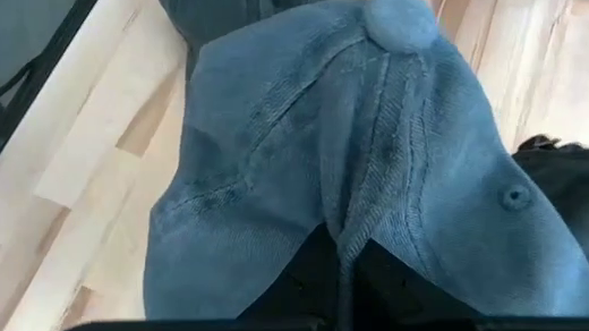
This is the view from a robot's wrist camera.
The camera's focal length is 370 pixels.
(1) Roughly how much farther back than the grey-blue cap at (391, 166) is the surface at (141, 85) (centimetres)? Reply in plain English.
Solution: 28.9 cm.
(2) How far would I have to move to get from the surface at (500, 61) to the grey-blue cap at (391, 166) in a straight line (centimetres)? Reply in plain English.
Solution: roughly 35.7 cm
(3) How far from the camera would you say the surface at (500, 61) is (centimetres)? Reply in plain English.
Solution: The camera is 37.9 cm from the surface at (500, 61).
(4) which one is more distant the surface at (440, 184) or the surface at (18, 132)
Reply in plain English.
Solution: The surface at (18, 132) is further away.
